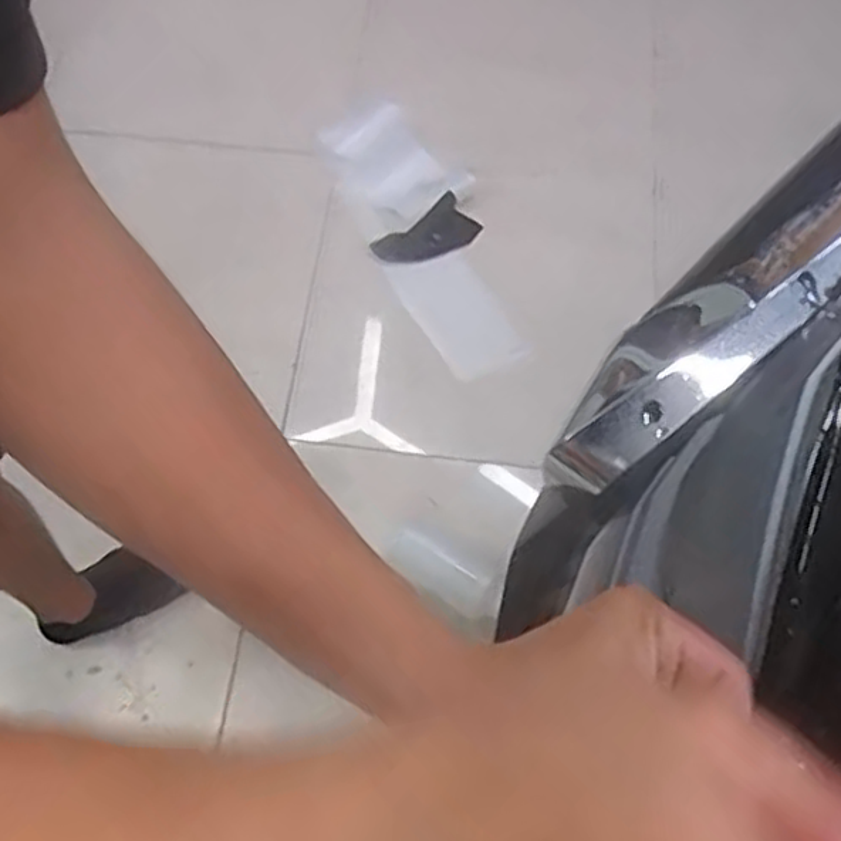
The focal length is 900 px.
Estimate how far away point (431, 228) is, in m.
1.62
